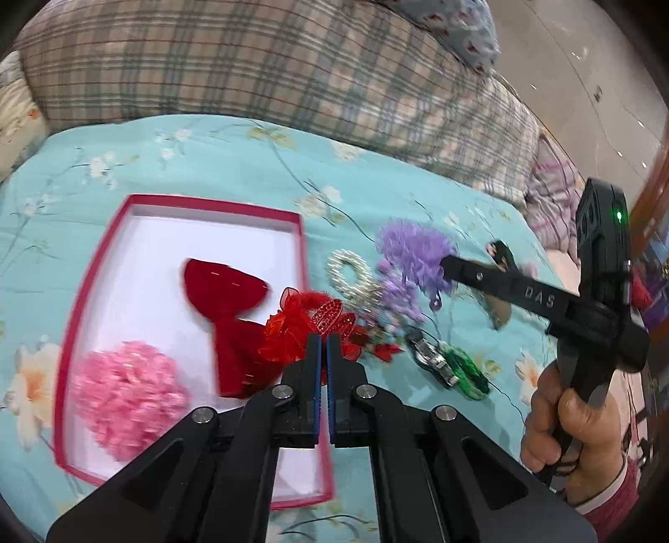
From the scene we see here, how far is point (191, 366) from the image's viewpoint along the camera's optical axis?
0.182 meters

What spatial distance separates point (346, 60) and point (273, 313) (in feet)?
1.382

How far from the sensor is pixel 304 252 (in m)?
0.264

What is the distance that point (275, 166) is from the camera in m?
0.337

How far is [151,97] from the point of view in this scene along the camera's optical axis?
279 millimetres

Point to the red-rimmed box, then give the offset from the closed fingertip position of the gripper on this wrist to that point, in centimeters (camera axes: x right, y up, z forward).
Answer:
(100,267), offset (-21.4, 4.1, 5.1)

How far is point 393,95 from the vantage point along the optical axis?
401 millimetres

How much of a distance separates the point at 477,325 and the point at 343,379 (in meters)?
0.290

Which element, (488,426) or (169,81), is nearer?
(488,426)

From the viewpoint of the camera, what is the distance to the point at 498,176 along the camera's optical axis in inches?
22.86

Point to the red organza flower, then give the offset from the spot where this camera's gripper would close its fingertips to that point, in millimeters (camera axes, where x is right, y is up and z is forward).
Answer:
(289, 333), offset (-18, 1, 10)

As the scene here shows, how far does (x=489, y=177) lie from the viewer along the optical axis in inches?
22.78

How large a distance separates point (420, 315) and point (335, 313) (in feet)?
0.586

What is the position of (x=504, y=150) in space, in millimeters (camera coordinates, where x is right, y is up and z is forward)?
(520, 352, 538)

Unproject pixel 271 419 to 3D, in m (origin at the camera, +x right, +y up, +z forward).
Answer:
(-0.014, -0.041, 0.064)

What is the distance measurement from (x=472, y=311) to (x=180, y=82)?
55.9 cm

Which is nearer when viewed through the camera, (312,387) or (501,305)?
(312,387)

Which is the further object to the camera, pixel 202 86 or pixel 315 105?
pixel 315 105

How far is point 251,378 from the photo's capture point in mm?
172
